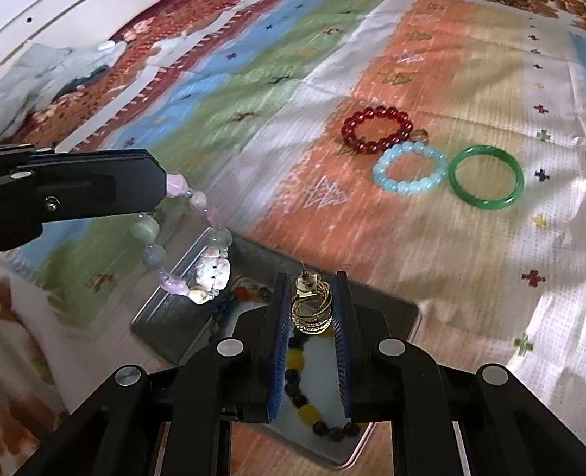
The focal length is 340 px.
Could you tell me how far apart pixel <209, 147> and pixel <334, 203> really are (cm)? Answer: about 16.4 centimeters
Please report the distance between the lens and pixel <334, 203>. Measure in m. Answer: about 0.285 meters
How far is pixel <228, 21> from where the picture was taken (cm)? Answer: about 58.4 centimeters
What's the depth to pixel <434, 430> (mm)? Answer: about 53 millimeters
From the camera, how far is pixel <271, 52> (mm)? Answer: about 457 millimeters
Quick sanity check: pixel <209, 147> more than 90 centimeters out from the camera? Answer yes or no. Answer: no
